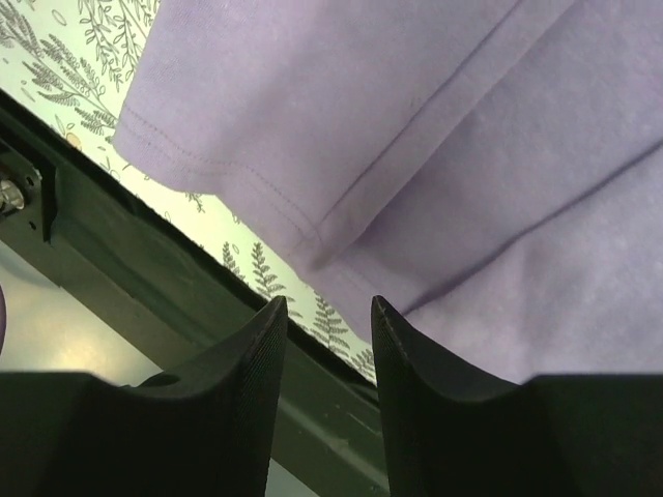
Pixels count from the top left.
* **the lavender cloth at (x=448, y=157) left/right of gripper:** right
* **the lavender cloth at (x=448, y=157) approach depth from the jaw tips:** 0.030 m
